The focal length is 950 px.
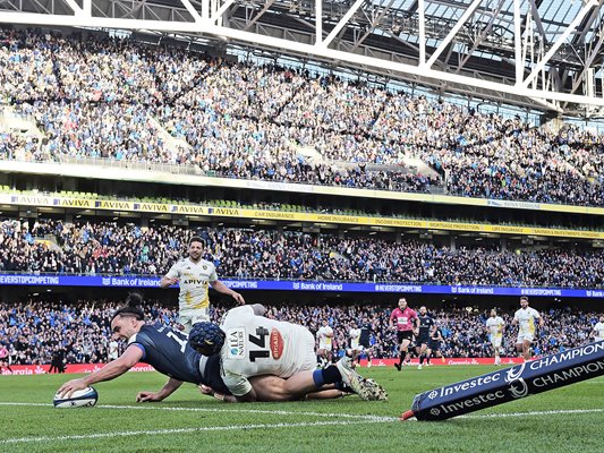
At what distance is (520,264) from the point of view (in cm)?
5648

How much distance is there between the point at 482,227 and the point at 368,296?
29.1 ft

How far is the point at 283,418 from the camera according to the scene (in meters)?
7.65

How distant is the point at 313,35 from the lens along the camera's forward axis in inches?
2319

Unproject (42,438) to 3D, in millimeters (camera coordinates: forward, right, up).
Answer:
(6505, -1767, -1447)

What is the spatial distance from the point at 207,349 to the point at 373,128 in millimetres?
50035

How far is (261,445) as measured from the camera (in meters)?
5.81

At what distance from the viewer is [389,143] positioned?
188ft

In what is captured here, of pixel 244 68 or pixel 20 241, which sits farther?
pixel 244 68

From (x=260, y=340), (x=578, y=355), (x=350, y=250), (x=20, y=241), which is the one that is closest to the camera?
(x=578, y=355)

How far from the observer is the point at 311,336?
9.20m

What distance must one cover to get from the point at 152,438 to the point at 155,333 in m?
3.11

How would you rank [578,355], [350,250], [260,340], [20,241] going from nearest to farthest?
[578,355], [260,340], [20,241], [350,250]

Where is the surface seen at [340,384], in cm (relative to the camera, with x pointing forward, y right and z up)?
(916, 37, -152)

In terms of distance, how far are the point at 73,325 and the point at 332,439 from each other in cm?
3399

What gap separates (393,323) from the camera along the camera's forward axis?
78.5 ft

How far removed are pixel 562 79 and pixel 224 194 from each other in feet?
96.0

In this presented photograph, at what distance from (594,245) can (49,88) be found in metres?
37.1

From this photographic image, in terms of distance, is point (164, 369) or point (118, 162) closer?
point (164, 369)

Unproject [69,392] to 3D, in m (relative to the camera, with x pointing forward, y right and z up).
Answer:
(9.52, -2.32, -1.66)

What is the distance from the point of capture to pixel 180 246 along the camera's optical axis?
45.7m

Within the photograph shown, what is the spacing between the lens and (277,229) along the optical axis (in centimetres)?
5368

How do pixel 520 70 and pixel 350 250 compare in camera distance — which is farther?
pixel 350 250
